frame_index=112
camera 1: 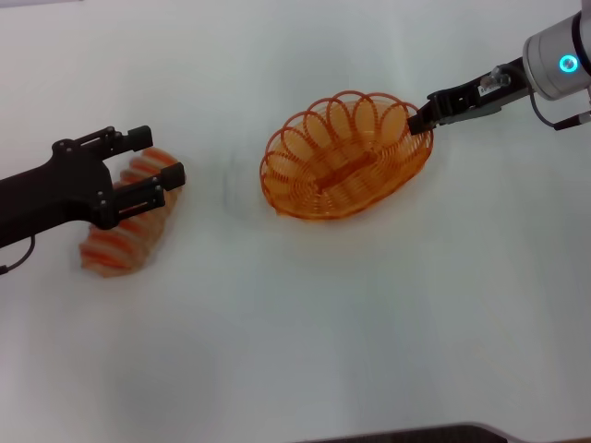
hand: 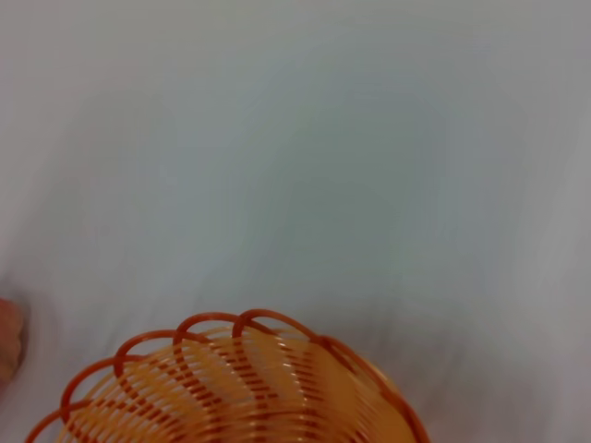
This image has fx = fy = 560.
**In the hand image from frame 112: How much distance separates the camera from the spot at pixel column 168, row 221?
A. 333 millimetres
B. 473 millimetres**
A

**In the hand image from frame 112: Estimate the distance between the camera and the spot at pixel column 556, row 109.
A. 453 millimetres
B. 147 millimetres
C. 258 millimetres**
C

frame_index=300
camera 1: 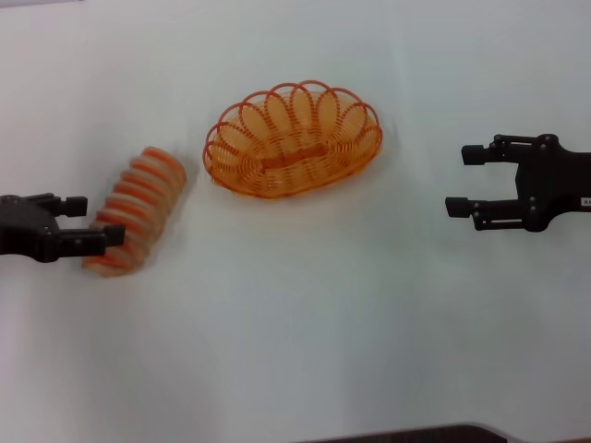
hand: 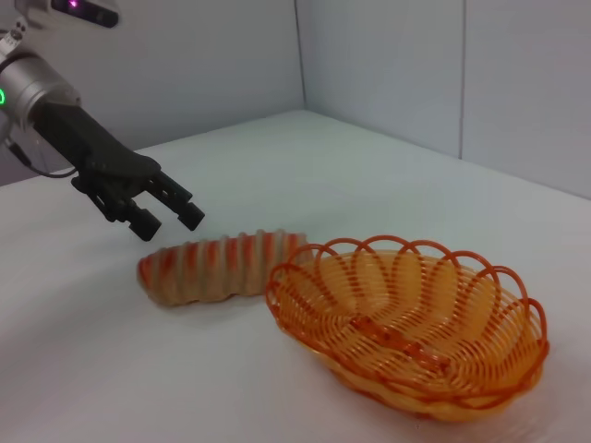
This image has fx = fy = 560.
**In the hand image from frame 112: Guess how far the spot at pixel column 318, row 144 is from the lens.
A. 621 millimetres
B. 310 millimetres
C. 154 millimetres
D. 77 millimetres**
B

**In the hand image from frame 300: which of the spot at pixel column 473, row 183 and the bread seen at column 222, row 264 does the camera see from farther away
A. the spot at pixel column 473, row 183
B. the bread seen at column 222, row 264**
A

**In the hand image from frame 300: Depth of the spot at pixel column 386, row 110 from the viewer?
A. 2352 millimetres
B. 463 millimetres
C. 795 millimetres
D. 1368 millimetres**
C

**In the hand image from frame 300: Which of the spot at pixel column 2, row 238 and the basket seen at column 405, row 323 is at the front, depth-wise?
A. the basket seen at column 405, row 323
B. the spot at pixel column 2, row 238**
A

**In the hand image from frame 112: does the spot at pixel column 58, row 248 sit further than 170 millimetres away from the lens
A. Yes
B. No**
A

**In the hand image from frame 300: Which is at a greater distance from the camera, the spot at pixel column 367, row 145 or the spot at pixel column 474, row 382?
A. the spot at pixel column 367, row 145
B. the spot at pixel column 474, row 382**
A

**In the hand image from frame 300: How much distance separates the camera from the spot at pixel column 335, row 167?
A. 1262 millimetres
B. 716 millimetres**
B

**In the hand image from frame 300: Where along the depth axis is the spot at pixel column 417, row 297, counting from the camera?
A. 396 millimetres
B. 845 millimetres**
A

